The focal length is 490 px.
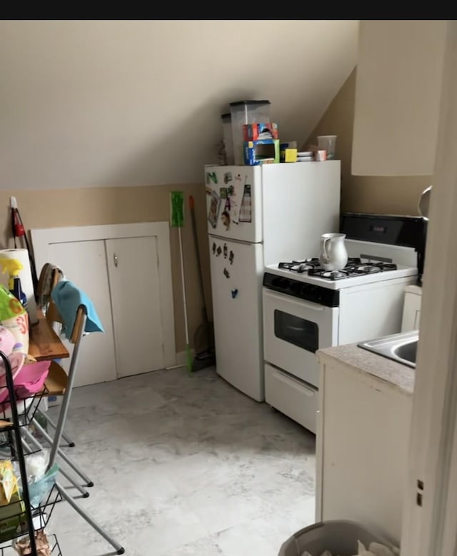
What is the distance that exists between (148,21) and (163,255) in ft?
5.48

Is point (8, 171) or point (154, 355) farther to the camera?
point (154, 355)

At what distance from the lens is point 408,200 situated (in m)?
2.94

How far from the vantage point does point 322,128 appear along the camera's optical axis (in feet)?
11.5

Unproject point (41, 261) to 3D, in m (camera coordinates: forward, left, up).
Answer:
(3.25, 1.24, 0.11)

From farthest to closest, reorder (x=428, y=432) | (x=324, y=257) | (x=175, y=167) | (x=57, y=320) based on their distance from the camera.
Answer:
(x=175, y=167), (x=324, y=257), (x=57, y=320), (x=428, y=432)

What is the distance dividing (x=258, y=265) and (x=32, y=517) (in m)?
1.75

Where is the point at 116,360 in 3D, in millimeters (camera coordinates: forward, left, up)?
(3605, 818, -606)

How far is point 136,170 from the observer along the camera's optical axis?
3344 millimetres

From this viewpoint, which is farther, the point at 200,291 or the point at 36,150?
the point at 200,291

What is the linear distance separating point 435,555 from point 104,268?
2.86 m

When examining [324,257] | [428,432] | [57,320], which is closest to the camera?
[428,432]

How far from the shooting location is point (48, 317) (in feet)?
7.54

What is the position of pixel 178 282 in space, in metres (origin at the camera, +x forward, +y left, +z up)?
(3.73, 0.38, -0.04)

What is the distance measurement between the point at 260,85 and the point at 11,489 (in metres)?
2.48

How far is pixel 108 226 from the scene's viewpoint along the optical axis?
3.41m

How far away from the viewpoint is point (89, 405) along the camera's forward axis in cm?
321

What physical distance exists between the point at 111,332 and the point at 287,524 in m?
1.94

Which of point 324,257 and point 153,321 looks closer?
point 324,257

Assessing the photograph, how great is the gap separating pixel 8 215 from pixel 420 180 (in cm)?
252

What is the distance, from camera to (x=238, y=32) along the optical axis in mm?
2555

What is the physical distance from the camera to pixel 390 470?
1.37m

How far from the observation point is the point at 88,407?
318 cm
